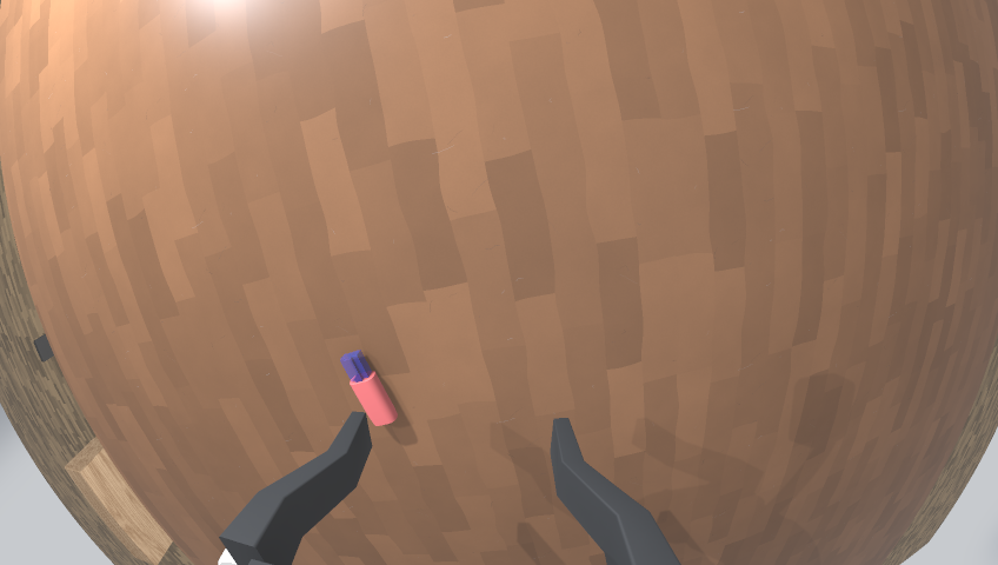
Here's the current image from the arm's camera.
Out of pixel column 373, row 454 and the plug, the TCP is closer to the plug.
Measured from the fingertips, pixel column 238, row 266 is 6.2 inches away.
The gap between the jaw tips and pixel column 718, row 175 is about 7.0 inches.
